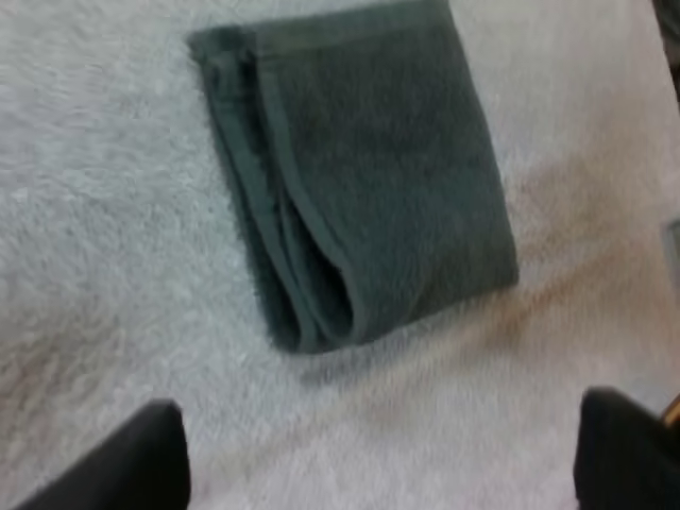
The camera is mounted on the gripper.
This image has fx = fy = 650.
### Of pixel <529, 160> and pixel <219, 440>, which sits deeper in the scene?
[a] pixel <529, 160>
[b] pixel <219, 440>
[a]

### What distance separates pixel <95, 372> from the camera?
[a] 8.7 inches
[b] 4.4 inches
[a]

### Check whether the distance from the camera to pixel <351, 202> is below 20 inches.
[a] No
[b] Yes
[b]

